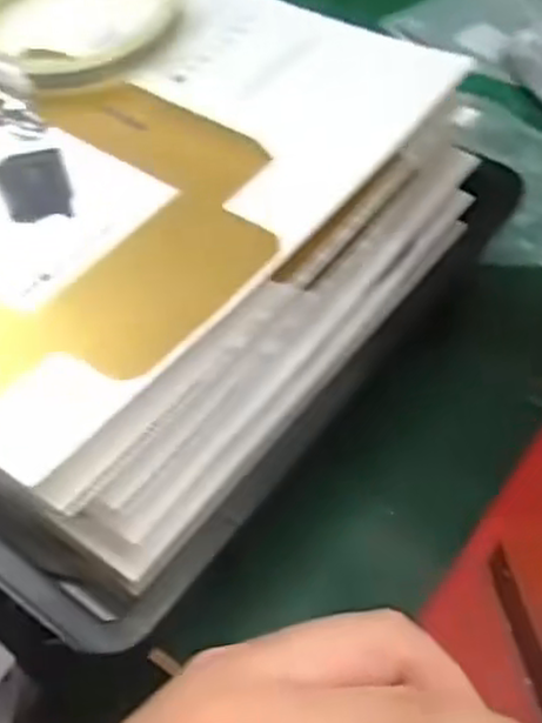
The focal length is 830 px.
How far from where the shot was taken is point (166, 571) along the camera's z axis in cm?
37.5

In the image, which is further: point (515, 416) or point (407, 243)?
point (515, 416)

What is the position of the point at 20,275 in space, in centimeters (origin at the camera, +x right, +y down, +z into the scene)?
(-11.3, -3.9, 37.3)

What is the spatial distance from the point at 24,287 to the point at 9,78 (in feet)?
0.462

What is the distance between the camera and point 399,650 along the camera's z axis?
229mm

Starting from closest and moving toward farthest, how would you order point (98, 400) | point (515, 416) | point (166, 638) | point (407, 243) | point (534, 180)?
point (98, 400) → point (166, 638) → point (407, 243) → point (515, 416) → point (534, 180)

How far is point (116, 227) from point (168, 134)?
0.069 metres

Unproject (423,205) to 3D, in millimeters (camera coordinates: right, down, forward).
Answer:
(84, -86, 468)

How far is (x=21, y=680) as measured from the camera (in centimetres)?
62.5

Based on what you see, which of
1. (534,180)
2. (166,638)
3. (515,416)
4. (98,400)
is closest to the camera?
(98,400)

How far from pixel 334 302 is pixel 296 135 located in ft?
0.274

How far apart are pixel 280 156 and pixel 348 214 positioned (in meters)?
0.044

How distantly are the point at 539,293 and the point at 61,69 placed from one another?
0.326 metres

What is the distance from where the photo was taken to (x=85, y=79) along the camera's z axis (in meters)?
0.464

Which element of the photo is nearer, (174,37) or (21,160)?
(21,160)

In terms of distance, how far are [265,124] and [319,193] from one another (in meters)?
0.058

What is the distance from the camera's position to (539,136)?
24.73 inches

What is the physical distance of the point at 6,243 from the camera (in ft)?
1.265

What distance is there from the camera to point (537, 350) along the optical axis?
0.548 metres

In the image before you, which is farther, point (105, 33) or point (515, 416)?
point (515, 416)

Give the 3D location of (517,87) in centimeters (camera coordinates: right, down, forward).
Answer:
(20.6, -22.8, 72.1)

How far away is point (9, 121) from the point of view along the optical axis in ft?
1.451

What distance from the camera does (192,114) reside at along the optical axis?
437mm
